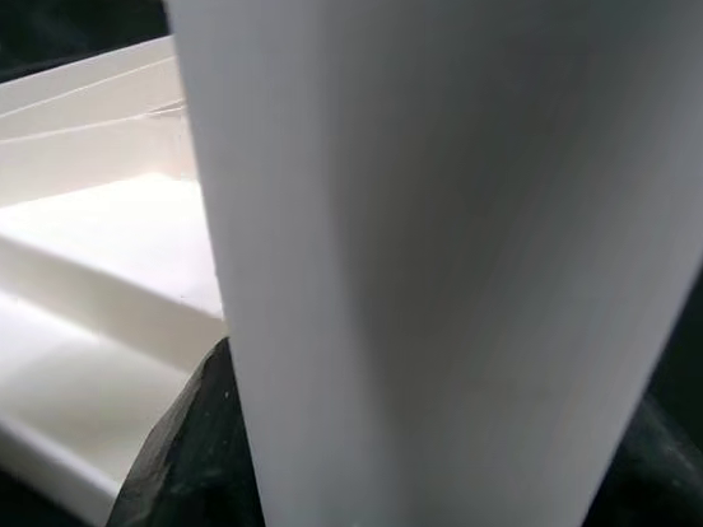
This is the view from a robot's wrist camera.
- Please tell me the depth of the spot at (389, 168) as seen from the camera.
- 4.7 cm
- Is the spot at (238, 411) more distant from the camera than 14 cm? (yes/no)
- no
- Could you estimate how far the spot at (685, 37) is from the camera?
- 4.4 cm
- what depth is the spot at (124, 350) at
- 17.8 cm
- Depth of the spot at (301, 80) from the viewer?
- 4.7 cm
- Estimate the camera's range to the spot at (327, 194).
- 5.0 cm
